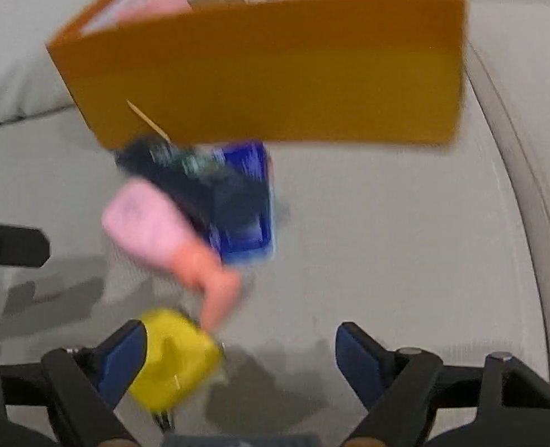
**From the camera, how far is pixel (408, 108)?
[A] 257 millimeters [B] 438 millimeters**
A

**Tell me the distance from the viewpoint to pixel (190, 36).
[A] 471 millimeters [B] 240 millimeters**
B

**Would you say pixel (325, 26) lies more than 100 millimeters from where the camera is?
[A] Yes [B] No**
A

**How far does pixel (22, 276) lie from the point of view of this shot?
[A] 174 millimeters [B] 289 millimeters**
B

